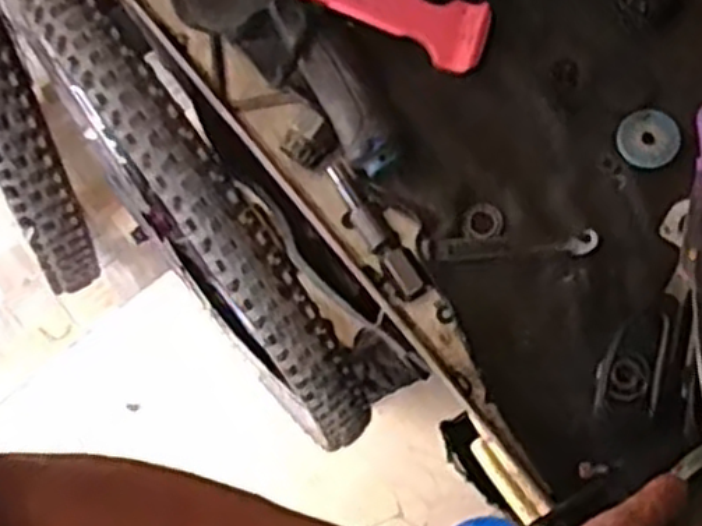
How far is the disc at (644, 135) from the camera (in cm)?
57.4
